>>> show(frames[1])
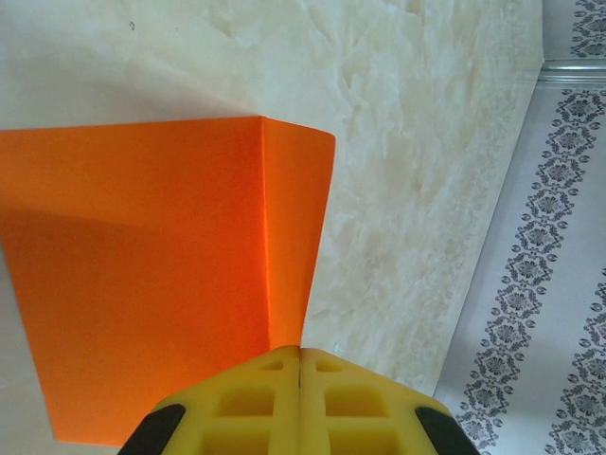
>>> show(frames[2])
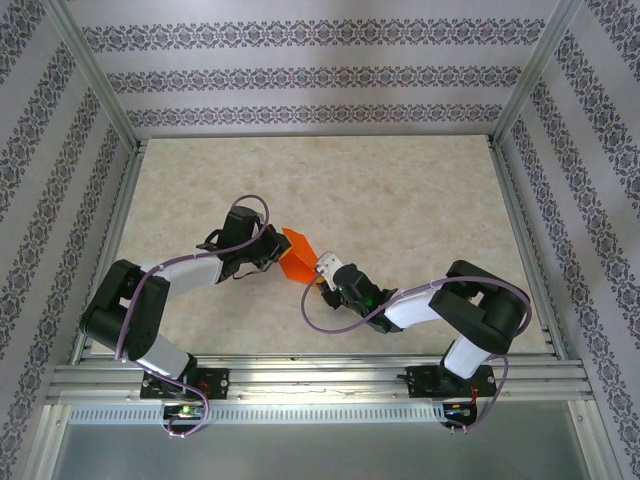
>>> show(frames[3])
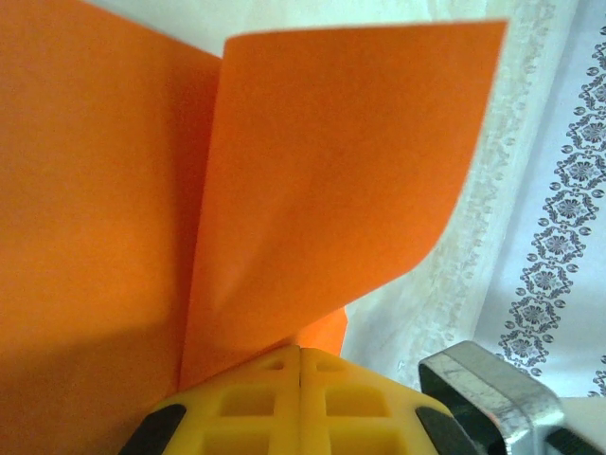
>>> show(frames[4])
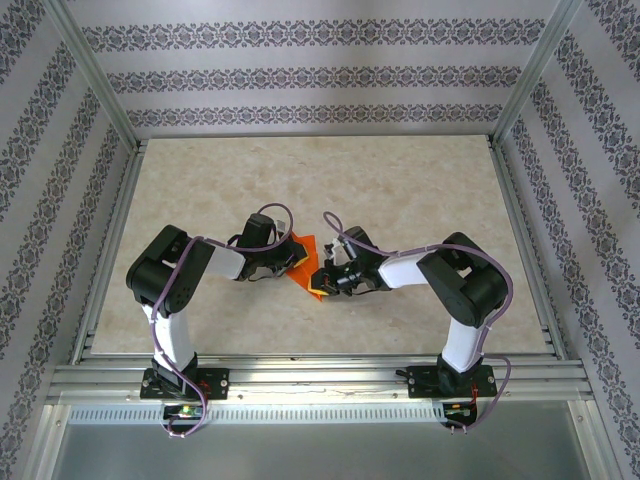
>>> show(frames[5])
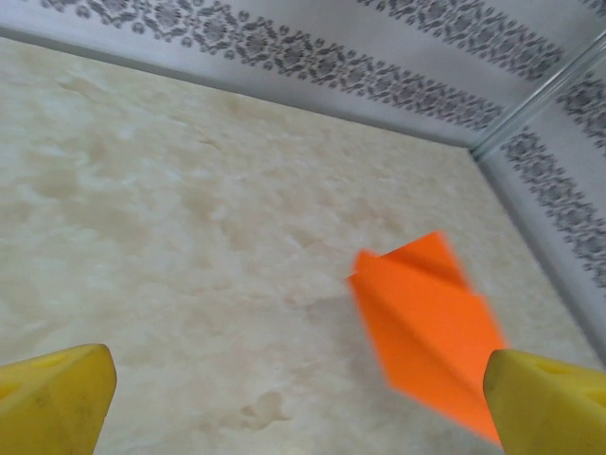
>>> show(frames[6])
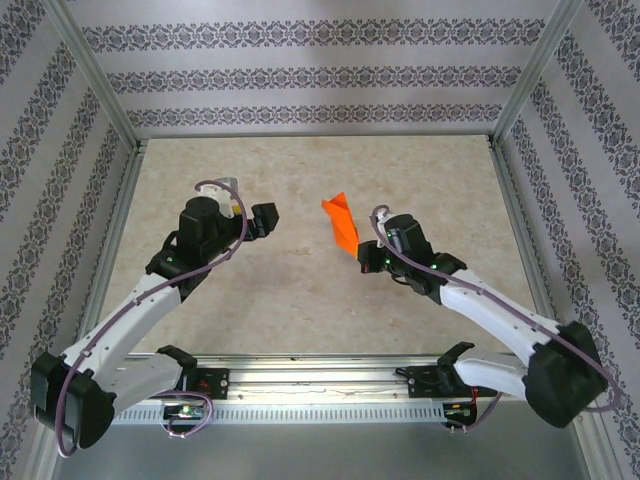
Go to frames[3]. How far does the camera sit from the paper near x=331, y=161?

Along the camera's viewing axis, the paper near x=331, y=161 is 2.5 in out.

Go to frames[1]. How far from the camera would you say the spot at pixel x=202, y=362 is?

Looking through the camera, the spot at pixel x=202, y=362 is about 5.5 in away.

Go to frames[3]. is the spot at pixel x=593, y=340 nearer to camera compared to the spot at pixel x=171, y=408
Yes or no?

No

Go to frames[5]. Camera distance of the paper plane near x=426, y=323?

Looking through the camera, the paper plane near x=426, y=323 is about 11.0 in away.

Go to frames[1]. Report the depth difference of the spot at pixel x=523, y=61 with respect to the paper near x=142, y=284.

The spot at pixel x=523, y=61 sits deeper in the scene than the paper near x=142, y=284, by 15.6 in.

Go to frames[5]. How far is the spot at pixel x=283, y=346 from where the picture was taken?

The image puts the spot at pixel x=283, y=346 at a depth of 14.0 in.

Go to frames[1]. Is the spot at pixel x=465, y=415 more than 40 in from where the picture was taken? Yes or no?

No

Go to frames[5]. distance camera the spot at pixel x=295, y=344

The distance between the lens and the spot at pixel x=295, y=344 is 14.3 in.

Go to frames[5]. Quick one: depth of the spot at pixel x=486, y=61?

The spot at pixel x=486, y=61 lies at roughly 25.7 in from the camera.

